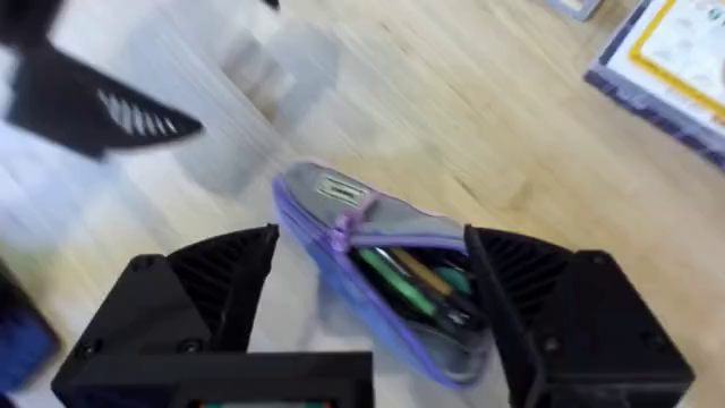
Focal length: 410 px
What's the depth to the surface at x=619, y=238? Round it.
14 in.
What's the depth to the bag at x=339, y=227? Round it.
12 in.
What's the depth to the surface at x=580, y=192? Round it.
15 in.
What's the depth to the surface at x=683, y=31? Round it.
14 in.
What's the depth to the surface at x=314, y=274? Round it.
15 in.
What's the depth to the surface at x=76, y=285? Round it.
16 in.
